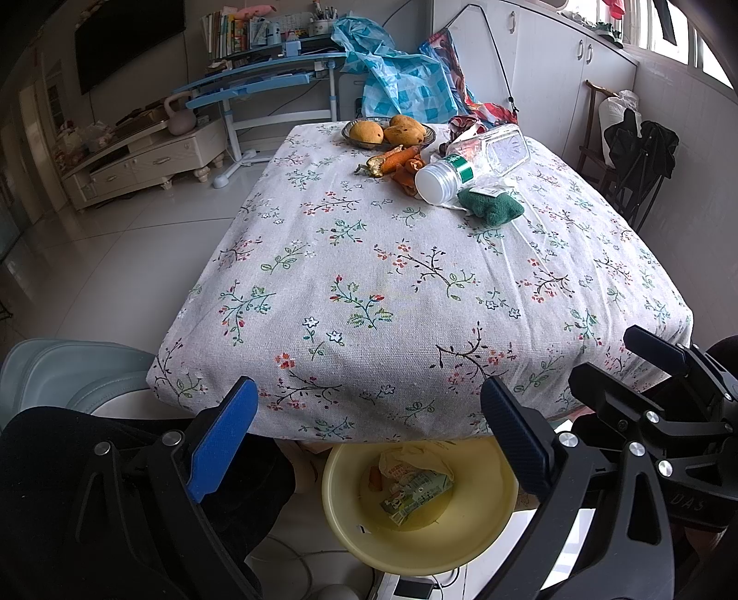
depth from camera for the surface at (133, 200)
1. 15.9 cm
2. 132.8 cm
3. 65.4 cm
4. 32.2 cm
2.
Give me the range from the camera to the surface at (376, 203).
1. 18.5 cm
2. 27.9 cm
2.
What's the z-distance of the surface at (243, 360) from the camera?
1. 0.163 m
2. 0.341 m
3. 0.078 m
1.
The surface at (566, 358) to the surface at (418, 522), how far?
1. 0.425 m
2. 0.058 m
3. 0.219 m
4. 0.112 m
1.
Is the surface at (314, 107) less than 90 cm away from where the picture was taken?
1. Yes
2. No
2.
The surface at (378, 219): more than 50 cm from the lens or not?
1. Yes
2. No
2.
